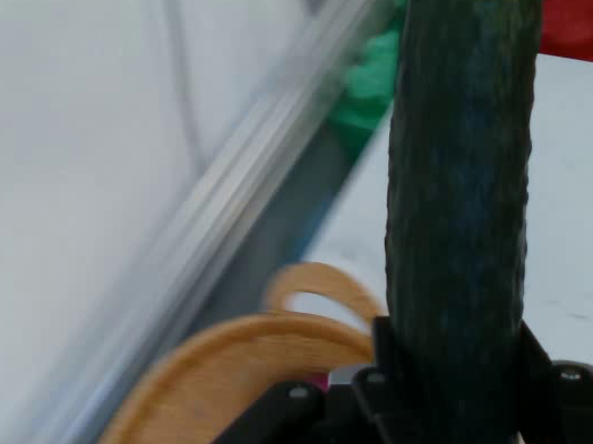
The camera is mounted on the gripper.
Depth comparison of the spot at (230, 280) and the spot at (493, 208): the farther is the spot at (230, 280).
Between the spot at (96, 66) and the spot at (302, 165), the object deeper in the scene is the spot at (302, 165).
The distance between the lens and the spot at (540, 219) is 24.1 in.
From the spot at (96, 66) to the spot at (230, 280) it is 11.4 in.
Relative to the camera, the spot at (146, 72) sits at a depth of 26.8 in.
